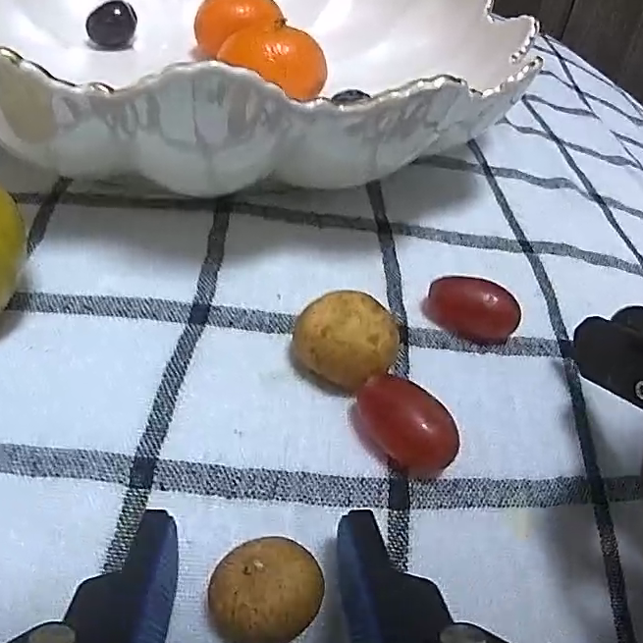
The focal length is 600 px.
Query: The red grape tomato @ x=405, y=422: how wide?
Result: Roughly 19 mm
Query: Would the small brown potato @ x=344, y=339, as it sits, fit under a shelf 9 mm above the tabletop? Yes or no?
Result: No
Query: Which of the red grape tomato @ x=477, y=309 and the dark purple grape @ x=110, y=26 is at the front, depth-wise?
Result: The red grape tomato
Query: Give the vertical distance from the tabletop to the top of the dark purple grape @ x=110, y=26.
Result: Roughly 32 mm
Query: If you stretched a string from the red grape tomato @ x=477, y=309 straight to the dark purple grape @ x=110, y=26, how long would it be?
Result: Roughly 229 mm
